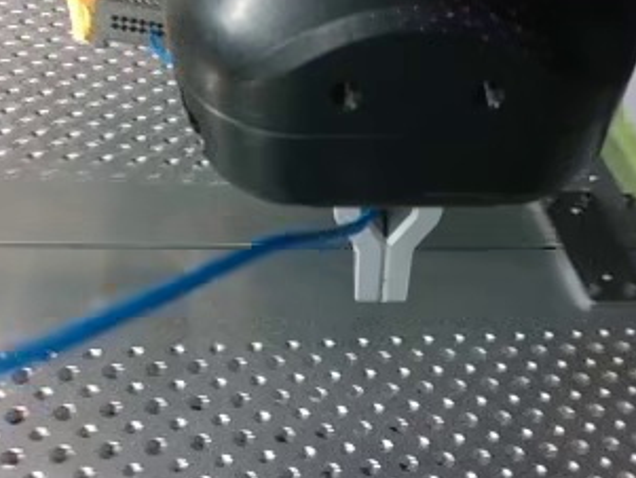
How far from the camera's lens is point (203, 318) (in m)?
0.345

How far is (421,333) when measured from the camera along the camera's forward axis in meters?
0.369

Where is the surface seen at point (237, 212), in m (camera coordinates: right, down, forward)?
(-0.050, -0.016, 0.399)

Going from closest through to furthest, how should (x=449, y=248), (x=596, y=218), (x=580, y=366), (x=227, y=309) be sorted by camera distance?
(x=227, y=309), (x=580, y=366), (x=449, y=248), (x=596, y=218)

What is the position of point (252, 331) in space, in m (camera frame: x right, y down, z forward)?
(-0.035, 0.050, 0.346)

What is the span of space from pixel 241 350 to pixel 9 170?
178 mm

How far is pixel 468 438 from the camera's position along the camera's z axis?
0.330 meters

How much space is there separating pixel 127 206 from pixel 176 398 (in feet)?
0.422

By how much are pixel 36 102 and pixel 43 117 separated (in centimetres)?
1.5

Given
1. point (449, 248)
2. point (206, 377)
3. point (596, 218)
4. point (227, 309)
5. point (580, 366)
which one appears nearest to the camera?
point (206, 377)

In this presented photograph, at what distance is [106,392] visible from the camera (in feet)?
1.007

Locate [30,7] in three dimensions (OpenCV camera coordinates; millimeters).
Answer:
(-214, -172, 490)

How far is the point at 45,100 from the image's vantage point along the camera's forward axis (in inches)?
16.85

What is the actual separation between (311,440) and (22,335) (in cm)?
15.0

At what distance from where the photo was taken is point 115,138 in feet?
1.375

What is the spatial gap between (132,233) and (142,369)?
0.289 ft

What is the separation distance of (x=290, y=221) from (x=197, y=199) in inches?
2.31

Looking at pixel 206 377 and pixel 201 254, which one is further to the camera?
pixel 201 254

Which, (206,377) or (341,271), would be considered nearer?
(206,377)

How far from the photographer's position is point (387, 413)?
0.330 m

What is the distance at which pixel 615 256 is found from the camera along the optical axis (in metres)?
0.440

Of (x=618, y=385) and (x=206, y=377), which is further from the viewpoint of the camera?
(x=618, y=385)

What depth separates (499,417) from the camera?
34.6 centimetres
